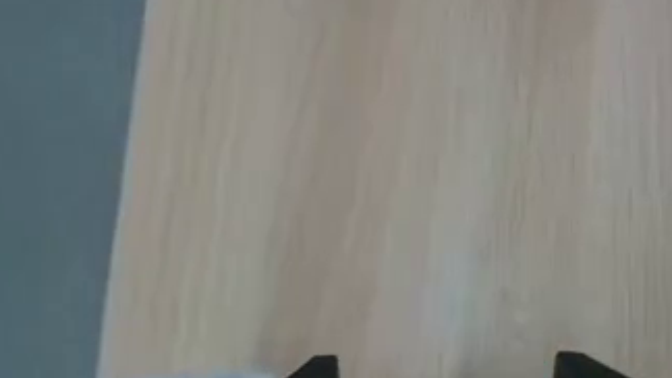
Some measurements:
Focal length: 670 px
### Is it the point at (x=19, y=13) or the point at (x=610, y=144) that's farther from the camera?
the point at (x=19, y=13)

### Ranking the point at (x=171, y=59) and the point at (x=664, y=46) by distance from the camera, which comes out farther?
the point at (x=171, y=59)

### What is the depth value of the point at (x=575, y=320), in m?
0.152 meters

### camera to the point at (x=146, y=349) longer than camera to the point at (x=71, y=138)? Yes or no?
no

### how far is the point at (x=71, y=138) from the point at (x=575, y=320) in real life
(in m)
1.314 meters

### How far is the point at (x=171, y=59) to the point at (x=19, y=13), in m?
1.400 meters

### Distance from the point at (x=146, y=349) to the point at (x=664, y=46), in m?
0.156 meters

